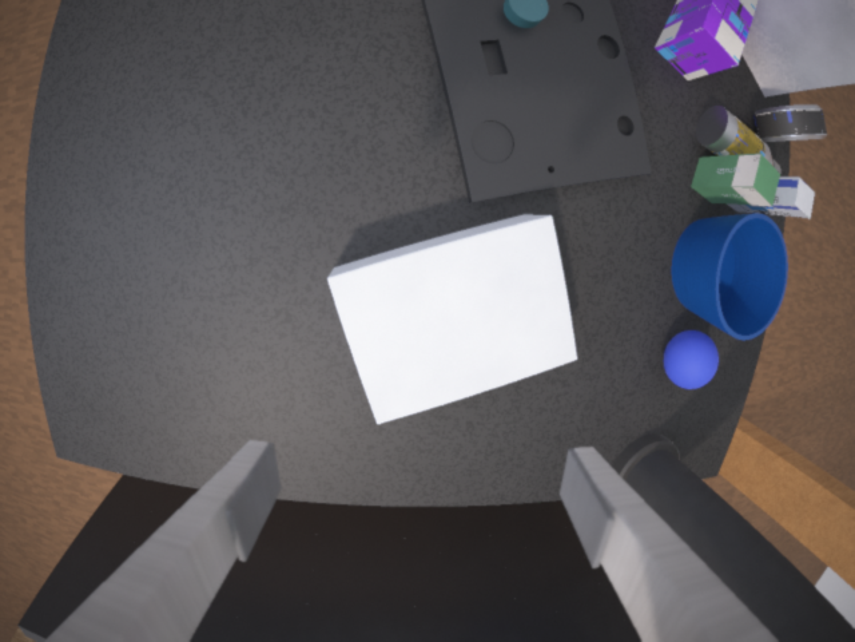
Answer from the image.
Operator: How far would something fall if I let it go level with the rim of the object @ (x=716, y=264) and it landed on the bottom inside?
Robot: 65mm
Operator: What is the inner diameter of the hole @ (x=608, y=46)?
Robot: 23mm
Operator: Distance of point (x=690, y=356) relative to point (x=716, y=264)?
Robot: 90mm
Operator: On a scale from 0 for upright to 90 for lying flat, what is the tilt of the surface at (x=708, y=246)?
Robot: 7°
